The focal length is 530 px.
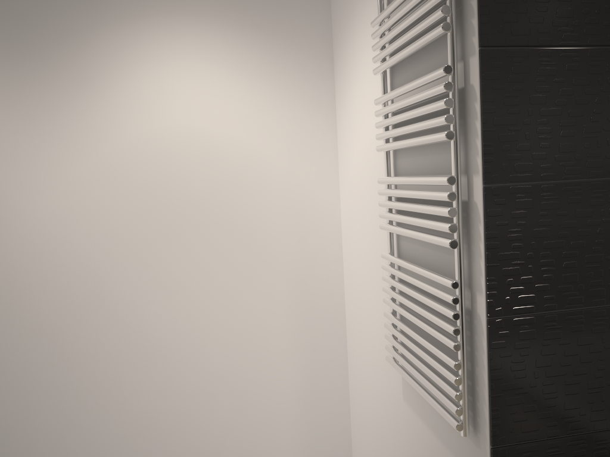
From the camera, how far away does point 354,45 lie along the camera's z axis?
191 centimetres

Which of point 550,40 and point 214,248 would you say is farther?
point 214,248

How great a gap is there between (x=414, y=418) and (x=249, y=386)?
2.92 ft

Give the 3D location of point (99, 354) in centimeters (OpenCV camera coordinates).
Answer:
(-82, 57, 211)

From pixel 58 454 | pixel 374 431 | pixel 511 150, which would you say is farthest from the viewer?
pixel 58 454

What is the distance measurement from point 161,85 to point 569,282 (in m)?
1.63

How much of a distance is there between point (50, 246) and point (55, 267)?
0.28ft

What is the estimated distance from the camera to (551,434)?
115 centimetres

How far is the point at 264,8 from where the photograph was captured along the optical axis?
216 cm

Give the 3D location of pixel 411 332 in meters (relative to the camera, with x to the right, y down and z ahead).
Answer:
(0.28, 0.32, 1.40)

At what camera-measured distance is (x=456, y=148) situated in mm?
1137

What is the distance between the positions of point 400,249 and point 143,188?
1.09 m

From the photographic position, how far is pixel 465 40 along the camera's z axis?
112 cm

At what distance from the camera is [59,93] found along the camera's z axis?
2.03 m

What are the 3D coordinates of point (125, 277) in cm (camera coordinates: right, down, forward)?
(-72, 27, 212)

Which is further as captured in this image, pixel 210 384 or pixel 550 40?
pixel 210 384

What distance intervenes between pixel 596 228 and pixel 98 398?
1900 mm

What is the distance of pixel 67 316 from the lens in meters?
2.08

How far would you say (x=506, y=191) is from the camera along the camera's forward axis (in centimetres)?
110

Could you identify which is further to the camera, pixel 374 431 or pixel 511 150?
pixel 374 431

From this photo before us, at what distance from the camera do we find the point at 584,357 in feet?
3.78

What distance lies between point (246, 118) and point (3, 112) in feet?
3.00

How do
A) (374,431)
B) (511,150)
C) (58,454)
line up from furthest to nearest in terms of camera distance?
1. (58,454)
2. (374,431)
3. (511,150)
